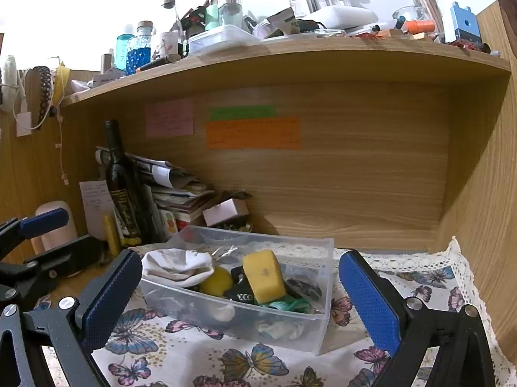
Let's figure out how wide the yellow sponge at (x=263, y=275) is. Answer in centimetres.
The yellow sponge at (x=263, y=275) measures 3.9 centimetres across.

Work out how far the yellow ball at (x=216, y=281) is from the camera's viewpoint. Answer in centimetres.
Seen from the camera, the yellow ball at (x=216, y=281) lies at a depth of 31.3 centimetres.

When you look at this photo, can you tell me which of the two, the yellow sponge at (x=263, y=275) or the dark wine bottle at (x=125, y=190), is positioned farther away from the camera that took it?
Of the yellow sponge at (x=263, y=275) and the dark wine bottle at (x=125, y=190), the one sitting further away is the dark wine bottle.

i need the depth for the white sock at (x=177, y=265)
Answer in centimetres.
The camera is separated from the white sock at (x=177, y=265) by 29.0 centimetres.

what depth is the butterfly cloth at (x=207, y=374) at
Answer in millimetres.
Along the camera's viewing axis, the butterfly cloth at (x=207, y=374) is 203 millimetres out.

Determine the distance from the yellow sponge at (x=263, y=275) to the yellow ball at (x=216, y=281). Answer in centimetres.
The Euclidean distance from the yellow sponge at (x=263, y=275) to the yellow ball at (x=216, y=281) measures 9.5 centimetres.

